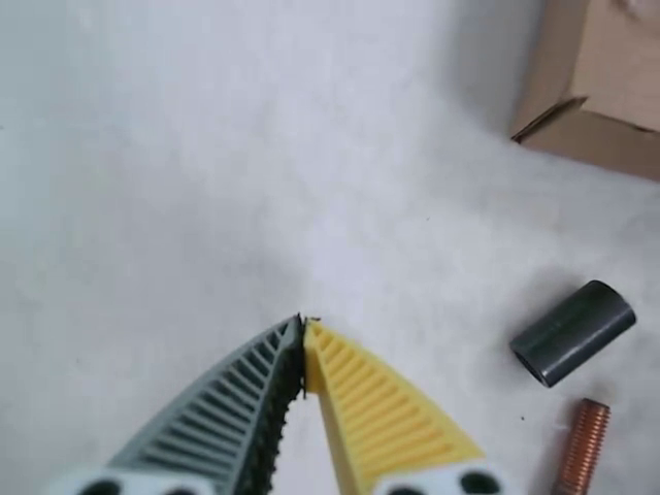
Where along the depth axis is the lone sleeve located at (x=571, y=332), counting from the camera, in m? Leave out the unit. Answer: 0.141
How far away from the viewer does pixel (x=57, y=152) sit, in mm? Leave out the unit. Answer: 163
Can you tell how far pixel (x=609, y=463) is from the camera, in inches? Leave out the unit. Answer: 6.0
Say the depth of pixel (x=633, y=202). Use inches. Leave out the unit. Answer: 6.2
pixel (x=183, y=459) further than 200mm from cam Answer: no
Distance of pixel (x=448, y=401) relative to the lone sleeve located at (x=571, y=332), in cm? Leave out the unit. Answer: 4.5
